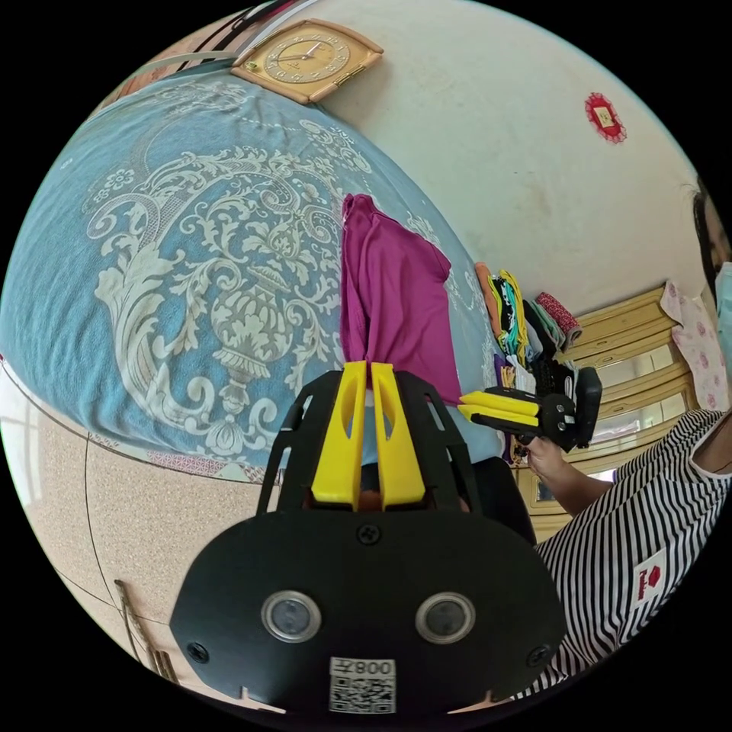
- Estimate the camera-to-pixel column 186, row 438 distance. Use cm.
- 14.0 centimetres
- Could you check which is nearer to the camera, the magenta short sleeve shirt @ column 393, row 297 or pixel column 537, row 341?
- the magenta short sleeve shirt @ column 393, row 297
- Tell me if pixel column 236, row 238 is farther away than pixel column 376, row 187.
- no
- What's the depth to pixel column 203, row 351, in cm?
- 15.1 centimetres
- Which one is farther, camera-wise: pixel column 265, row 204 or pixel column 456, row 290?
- pixel column 456, row 290
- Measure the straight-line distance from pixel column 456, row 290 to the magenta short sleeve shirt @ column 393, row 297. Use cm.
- 51.8 centimetres
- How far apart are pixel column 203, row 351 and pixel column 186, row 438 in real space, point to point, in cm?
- 7.8 centimetres
